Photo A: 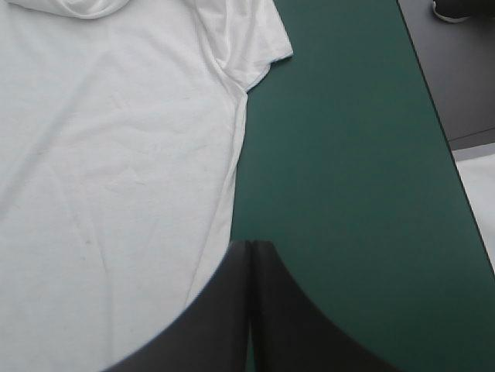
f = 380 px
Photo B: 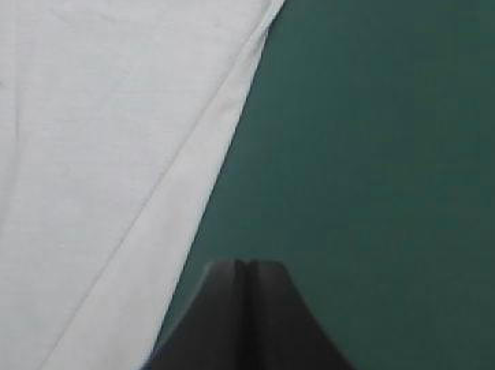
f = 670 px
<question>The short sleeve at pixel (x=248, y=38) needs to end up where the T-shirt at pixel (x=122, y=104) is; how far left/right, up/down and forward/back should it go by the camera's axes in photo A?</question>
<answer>Left by 4.9 inches, down by 2.7 inches, back by 0.5 inches</answer>
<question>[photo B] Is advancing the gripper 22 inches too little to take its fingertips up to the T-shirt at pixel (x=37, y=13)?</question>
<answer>No</answer>
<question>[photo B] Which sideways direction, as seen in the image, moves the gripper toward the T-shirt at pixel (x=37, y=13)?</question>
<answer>Left</answer>
